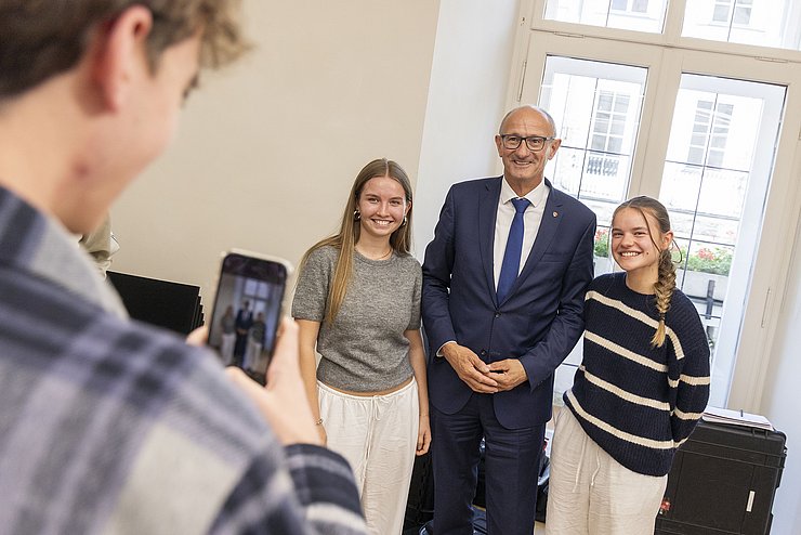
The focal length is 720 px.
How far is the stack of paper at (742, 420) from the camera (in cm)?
293.9
